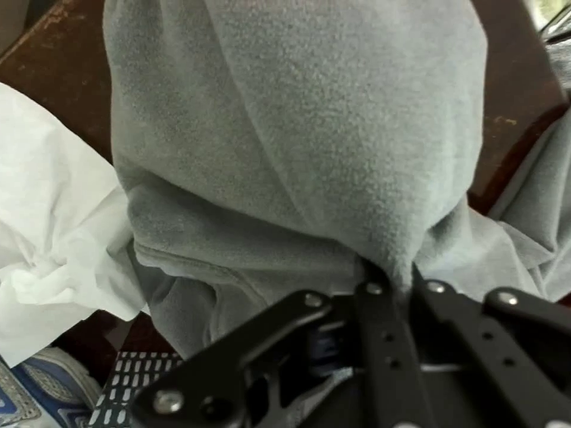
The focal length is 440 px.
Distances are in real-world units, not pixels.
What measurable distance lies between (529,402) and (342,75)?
9.1 cm

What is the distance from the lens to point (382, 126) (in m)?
0.123

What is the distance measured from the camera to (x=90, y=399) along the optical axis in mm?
380

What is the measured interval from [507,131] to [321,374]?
0.849 ft

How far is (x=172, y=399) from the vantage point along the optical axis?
86 millimetres

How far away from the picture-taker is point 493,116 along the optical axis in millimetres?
301

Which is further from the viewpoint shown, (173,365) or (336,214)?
(173,365)

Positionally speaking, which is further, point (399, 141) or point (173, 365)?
point (173, 365)

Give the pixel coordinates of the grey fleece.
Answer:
[301,119]

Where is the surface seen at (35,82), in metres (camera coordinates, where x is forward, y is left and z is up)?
(0.290, 0.161, 0.085)

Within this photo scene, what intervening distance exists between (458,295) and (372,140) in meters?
0.051

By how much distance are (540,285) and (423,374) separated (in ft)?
1.040

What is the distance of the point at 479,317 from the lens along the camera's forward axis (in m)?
0.103

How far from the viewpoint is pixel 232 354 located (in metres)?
0.098

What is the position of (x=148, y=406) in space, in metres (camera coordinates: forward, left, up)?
(0.084, 0.026, -0.037)

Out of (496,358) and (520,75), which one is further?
(520,75)

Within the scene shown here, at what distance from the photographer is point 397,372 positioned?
85 mm

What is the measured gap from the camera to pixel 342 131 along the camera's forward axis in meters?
0.123
